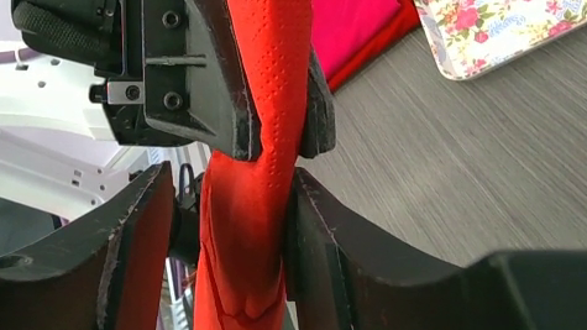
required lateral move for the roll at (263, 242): right
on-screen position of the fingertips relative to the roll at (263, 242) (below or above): above
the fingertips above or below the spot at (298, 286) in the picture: above
